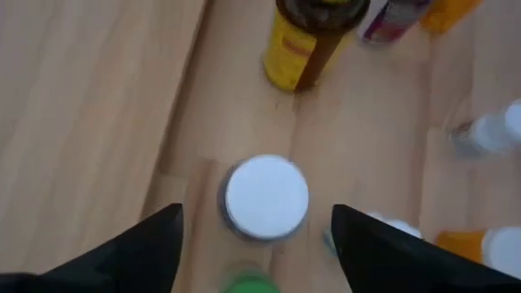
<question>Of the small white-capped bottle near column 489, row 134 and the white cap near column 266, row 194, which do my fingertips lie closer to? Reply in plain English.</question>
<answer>Nearer: the white cap</answer>
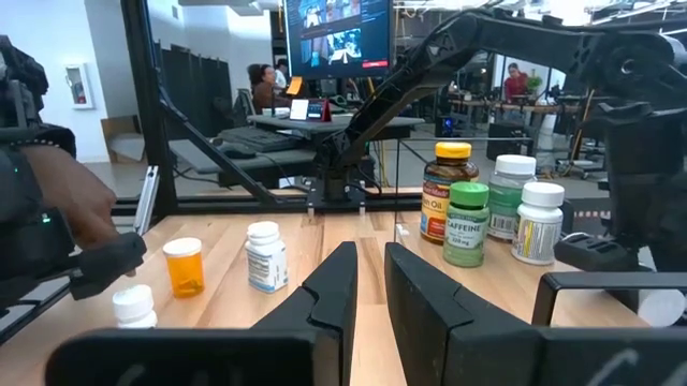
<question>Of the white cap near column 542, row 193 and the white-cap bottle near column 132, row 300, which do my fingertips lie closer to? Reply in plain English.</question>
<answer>Nearer: the white-cap bottle</answer>
